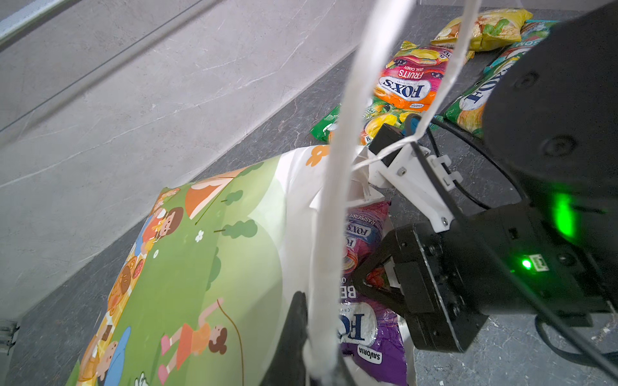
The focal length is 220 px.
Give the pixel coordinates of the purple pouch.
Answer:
(366, 230)

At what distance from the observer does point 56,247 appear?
1.374ft

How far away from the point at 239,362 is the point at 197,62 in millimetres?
455

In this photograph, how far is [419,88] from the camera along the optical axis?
0.37 metres

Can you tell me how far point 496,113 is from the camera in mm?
78

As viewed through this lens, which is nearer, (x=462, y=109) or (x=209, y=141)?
(x=462, y=109)

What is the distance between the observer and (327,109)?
0.46 meters

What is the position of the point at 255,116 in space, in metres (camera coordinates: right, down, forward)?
(-0.128, -0.148, 0.516)

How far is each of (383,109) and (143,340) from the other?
398 millimetres

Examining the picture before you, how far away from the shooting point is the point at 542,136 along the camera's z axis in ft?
0.21

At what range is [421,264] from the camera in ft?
0.41

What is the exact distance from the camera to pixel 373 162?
0.562 feet

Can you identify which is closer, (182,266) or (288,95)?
(182,266)

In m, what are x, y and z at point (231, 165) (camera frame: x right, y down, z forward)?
(-0.163, -0.034, 0.455)

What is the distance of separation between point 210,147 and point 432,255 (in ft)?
1.60

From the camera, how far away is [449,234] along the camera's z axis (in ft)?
0.44

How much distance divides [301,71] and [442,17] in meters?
0.35

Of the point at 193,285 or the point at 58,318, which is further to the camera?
the point at 58,318
